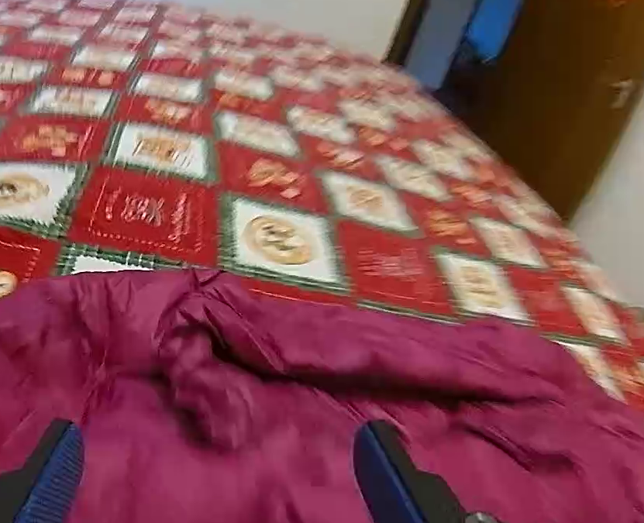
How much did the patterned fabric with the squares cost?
Can't tell from the photo.
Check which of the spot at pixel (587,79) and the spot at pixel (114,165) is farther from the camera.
The spot at pixel (587,79) is deeper.
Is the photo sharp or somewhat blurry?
Somewhat blurry.
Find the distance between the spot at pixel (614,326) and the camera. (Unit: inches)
Its depth is about 19.7 inches.
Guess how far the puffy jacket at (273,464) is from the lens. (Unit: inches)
Roughly 7.2 inches.
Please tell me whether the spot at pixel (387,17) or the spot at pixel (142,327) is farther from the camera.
The spot at pixel (387,17) is further away.
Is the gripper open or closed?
The gripper is open, with a wide gap between its two fingers.
